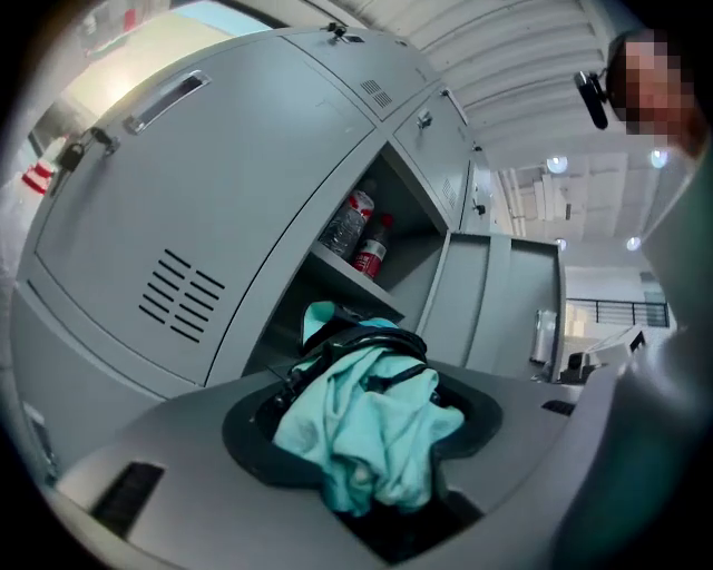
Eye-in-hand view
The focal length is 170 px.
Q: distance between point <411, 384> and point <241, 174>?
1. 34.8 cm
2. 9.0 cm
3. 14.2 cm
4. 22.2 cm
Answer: 4. 22.2 cm
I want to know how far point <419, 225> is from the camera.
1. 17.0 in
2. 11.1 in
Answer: 1. 17.0 in
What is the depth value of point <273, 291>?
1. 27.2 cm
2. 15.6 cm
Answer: 2. 15.6 cm
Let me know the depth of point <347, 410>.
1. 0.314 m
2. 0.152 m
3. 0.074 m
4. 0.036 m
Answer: 3. 0.074 m
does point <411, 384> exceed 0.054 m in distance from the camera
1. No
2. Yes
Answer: 2. Yes
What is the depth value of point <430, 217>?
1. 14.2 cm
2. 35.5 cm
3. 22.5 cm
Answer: 2. 35.5 cm
